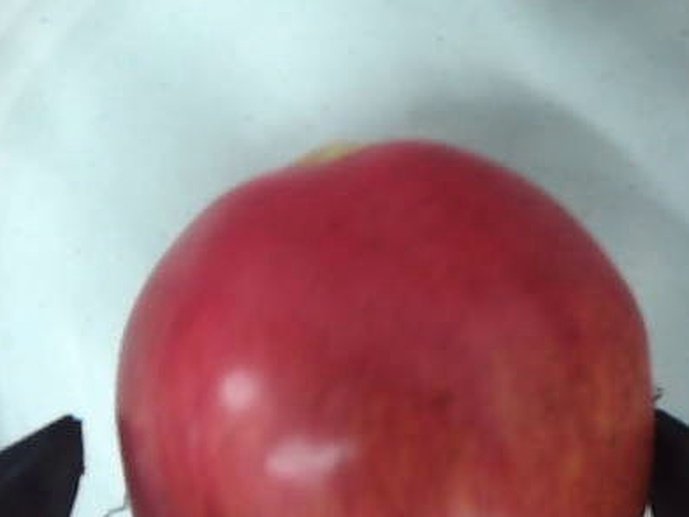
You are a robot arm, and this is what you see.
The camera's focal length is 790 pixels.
how far is point <616, 414> from point <317, 396> in real life
1: 3.7 cm
2: 1.9 cm
3: 0.9 cm
1
I'd like to know the distance between point <463, 14> and point <178, 333>.
1: 3.9 cm
2: 2.6 cm
3: 5.9 cm
4: 8.8 cm
4
In this picture, how far from the camera is point <178, 333>?
1: 43.2 cm
2: 9.6 cm
3: 20.4 cm
2
Point <498, 178> to point <493, 361>, how far?
1: 2.9 cm
2: 1.4 cm
3: 0.7 cm
1
checking depth order, point <429, 250> or point <463, 14> nearer the camera?
1: point <429, 250>
2: point <463, 14>
1
